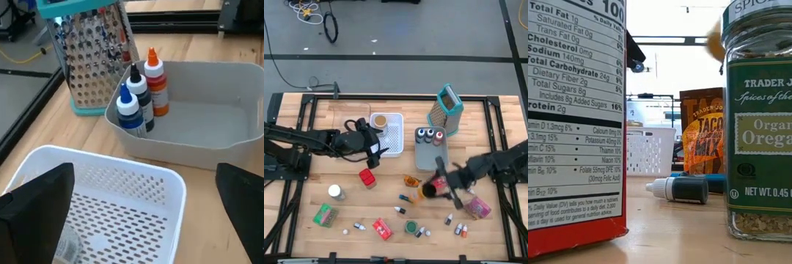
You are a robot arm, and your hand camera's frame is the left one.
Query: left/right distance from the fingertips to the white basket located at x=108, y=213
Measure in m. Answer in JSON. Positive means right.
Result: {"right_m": -0.033}
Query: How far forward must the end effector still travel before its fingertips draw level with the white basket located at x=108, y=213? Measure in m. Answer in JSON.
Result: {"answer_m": 0.163}
